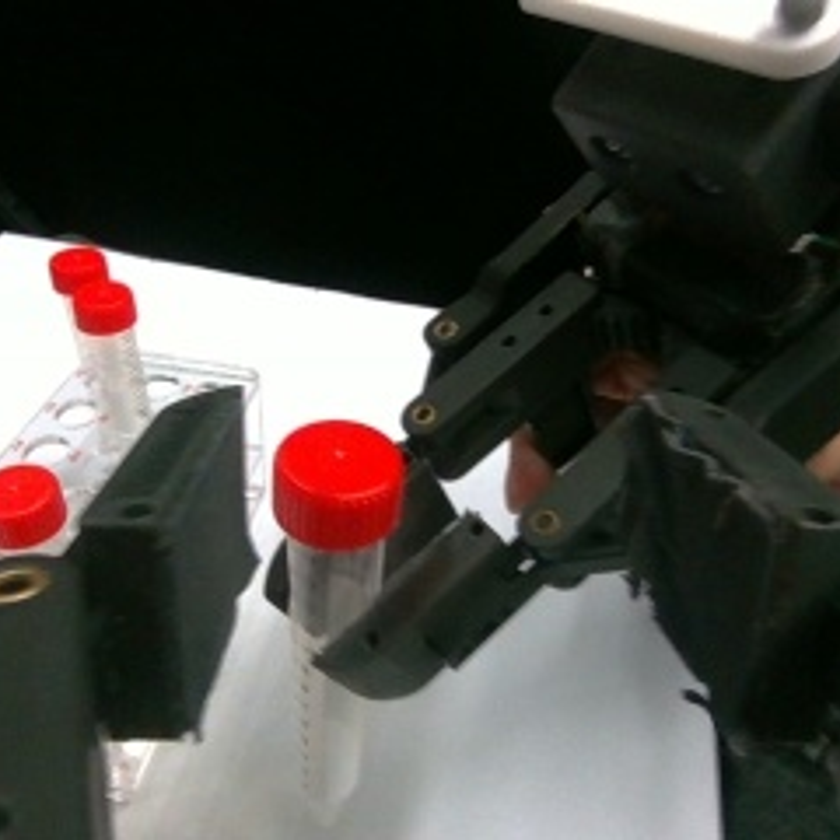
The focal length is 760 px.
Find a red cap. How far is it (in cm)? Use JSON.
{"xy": [337, 463], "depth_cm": 12.3}
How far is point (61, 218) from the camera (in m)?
1.34
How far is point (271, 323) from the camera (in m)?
0.49
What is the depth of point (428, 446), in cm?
16.0
